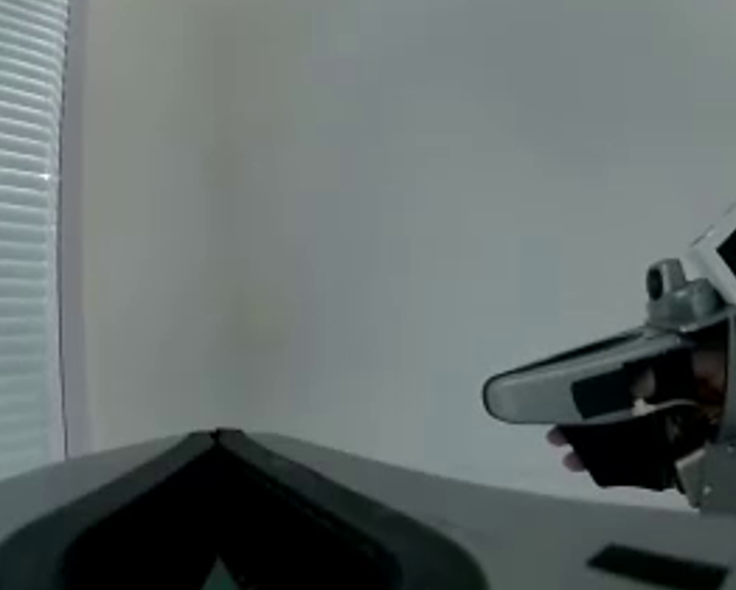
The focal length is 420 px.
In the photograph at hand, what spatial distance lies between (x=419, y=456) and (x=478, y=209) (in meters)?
0.292

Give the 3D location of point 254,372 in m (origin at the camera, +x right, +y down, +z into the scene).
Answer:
(-0.167, 0.121, 0.635)

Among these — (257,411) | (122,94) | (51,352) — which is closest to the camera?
(51,352)

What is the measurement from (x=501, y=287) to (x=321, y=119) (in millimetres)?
328

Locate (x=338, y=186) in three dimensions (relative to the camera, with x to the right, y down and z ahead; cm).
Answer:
(-3.5, -14.5, 57.0)

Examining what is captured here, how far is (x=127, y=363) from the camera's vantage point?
1.486 ft

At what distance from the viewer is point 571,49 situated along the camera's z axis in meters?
0.437

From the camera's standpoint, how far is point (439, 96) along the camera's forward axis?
1.661 ft

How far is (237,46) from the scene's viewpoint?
64.3 centimetres

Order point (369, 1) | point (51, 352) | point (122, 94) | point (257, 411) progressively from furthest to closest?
point (257, 411), point (369, 1), point (122, 94), point (51, 352)

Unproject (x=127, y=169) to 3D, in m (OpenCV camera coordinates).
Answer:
(-0.302, -0.161, 0.467)

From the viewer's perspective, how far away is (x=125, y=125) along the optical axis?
46.6cm

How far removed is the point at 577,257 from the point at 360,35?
396 mm

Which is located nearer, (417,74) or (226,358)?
(417,74)

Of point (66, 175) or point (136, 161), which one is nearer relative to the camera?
point (66, 175)

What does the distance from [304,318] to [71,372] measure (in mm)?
316

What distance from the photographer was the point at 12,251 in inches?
13.33

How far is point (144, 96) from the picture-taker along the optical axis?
496 millimetres

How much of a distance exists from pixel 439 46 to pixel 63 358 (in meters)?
0.588

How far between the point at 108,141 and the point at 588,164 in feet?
1.834

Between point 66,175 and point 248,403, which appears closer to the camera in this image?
point 66,175

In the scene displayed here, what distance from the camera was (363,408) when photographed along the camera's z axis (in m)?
0.557

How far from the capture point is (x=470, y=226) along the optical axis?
500 millimetres
